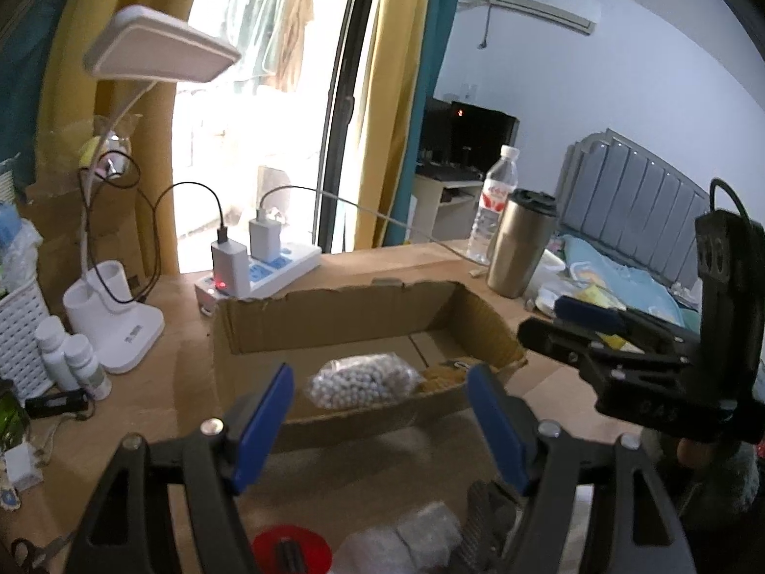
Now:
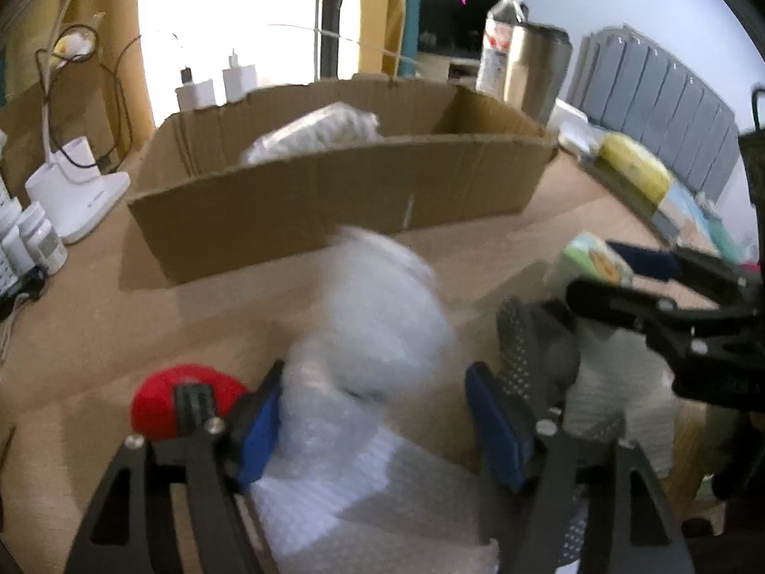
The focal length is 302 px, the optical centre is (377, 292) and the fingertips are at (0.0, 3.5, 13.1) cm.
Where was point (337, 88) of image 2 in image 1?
[362, 295]
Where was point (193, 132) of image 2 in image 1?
[237, 318]
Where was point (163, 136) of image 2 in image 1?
[218, 328]
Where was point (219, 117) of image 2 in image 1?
[261, 310]
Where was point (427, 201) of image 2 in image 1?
[426, 412]
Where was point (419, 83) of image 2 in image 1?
[426, 283]
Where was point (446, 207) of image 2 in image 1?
[439, 412]
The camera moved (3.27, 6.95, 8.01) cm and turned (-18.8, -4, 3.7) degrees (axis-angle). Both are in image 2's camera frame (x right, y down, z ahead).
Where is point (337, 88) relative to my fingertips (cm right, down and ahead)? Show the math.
Match in image 1: (362, 295)
Lens distortion: too large to triangulate
Estimated depth ≈ 19.8 cm
Right of the camera ≈ -3.1 cm
Down from the camera ≈ -16.1 cm
Offset = (right, down, depth) − fingertips = (-3.1, -16.1, 19.8) − (0.0, 3.5, 13.1) = (-3.1, -19.6, 6.7) cm
Would closing now pinch that exact spot? no
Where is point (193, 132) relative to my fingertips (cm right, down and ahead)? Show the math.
Match in image 1: (237, 318)
Lens distortion: too large to triangulate
Estimated depth ≈ 17.4 cm
Right of the camera ≈ -14.0 cm
Down from the camera ≈ -12.2 cm
Offset = (right, down, depth) − fingertips = (-14.0, -12.2, 17.4) − (0.0, 3.5, 13.1) = (-14.0, -15.7, 4.3) cm
Would closing now pinch that exact spot? no
